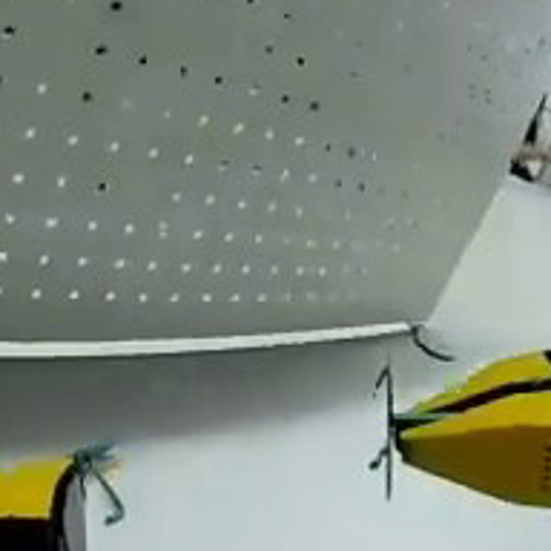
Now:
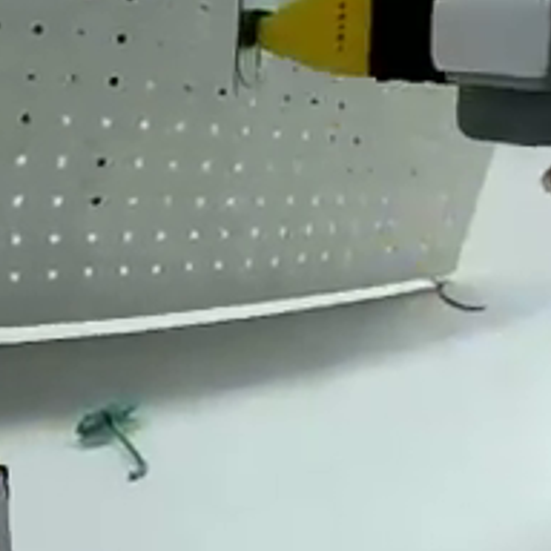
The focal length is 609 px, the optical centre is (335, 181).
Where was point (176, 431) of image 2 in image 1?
[158, 468]
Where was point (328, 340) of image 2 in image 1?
[305, 381]
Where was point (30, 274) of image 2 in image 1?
[13, 290]
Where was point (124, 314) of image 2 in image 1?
[104, 337]
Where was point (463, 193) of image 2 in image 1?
[449, 240]
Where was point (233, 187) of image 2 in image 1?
[233, 222]
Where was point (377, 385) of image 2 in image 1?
[351, 436]
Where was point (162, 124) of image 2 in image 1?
[171, 154]
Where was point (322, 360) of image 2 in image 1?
[299, 403]
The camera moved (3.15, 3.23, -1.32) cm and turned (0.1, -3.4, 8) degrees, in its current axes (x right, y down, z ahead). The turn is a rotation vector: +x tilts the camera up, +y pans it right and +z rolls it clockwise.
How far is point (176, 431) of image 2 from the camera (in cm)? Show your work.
Same point in image 1: (158, 468)
Lens distortion: too large to triangulate
Depth by eye ≈ 33.1 cm
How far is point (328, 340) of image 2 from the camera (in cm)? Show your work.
Same point in image 1: (305, 381)
Lens distortion: too large to triangulate
Depth by eye ≈ 48.1 cm
